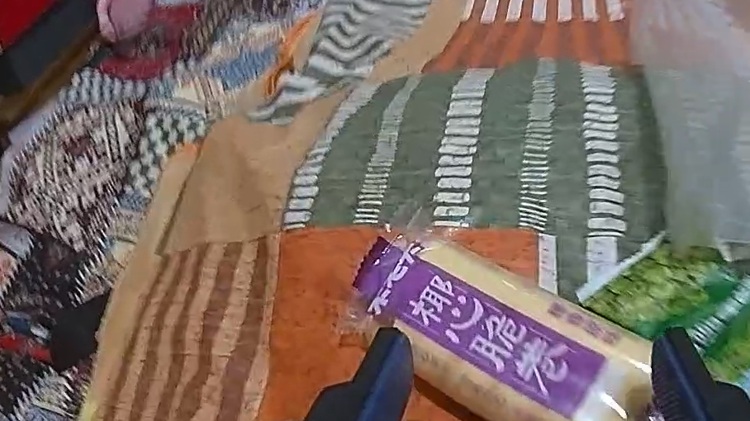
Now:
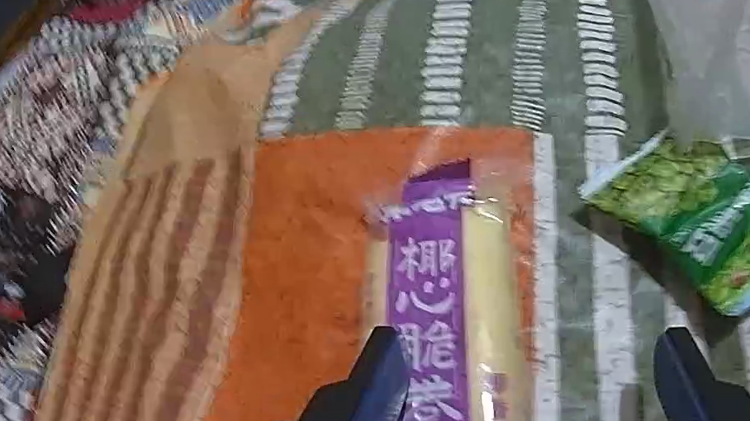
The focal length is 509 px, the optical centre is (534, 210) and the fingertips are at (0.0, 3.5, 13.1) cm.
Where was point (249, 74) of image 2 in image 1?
[275, 162]
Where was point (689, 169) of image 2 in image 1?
[681, 276]
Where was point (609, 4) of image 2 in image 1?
[615, 100]
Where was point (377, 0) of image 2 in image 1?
[395, 90]
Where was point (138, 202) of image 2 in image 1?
[173, 277]
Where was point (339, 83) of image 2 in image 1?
[358, 179]
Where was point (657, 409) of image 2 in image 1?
out of view
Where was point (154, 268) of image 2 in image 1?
[189, 341]
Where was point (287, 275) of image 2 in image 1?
[311, 357]
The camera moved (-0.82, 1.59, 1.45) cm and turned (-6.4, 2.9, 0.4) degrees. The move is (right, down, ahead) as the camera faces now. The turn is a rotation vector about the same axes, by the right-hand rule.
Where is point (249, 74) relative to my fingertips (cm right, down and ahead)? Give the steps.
Match in image 1: (275, 162)
Lens distortion: too large to triangulate
Depth ~ 21.1 cm
Right of the camera ~ -13.7 cm
Down from the camera ~ -6.5 cm
From the fingertips = (right, down, depth) - fingertips = (-13.7, -6.5, 21.1) - (0.0, 3.5, 13.1) = (-13.7, -10.0, 8.0) cm
Would the fingertips close on that exact spot? no
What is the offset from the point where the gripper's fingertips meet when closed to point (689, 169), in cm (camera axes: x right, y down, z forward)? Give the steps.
Match in image 1: (681, 276)
Lens distortion: too large to triangulate
Depth ~ 16.2 cm
Right of the camera ~ 5.1 cm
Down from the camera ~ -1.3 cm
From the fingertips = (right, down, depth) - fingertips = (5.1, -1.3, 16.2) - (0.0, 3.5, 13.1) = (5.1, -4.8, 3.1) cm
Would the fingertips close on that exact spot? no
